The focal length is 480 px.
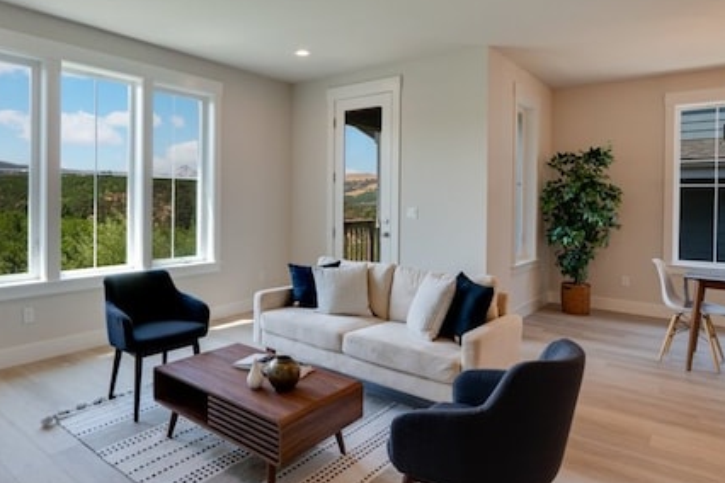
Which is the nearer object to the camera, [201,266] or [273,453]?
[273,453]

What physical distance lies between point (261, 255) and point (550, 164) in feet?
12.0

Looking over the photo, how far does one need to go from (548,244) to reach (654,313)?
4.27 feet

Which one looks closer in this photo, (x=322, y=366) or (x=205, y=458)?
(x=205, y=458)

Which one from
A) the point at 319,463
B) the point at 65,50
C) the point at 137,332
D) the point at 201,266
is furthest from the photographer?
the point at 201,266

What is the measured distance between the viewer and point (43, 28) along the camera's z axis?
136 inches

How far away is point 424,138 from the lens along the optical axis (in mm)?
4856

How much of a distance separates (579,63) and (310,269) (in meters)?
3.55

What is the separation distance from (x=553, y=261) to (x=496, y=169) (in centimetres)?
229

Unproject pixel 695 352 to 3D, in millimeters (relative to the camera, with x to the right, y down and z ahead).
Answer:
(2809, 927, 4586)

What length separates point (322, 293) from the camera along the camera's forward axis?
12.3ft

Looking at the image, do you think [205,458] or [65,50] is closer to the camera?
[205,458]

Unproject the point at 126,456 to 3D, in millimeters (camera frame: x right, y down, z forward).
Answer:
(-1212, 1092, 2456)

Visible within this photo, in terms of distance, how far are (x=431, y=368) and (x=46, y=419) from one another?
225 centimetres

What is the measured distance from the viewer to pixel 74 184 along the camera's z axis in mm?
3852

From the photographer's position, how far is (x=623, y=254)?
611 centimetres

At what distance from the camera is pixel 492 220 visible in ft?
15.3

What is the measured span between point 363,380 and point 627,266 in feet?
13.7

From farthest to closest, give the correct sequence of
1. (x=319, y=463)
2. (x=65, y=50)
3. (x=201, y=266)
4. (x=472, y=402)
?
(x=201, y=266) → (x=65, y=50) → (x=319, y=463) → (x=472, y=402)

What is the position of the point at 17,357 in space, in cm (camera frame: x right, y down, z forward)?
(-264, 89, 352)

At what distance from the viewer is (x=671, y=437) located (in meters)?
3.04

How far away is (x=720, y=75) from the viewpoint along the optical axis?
543 cm

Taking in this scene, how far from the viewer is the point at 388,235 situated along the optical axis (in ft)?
17.0
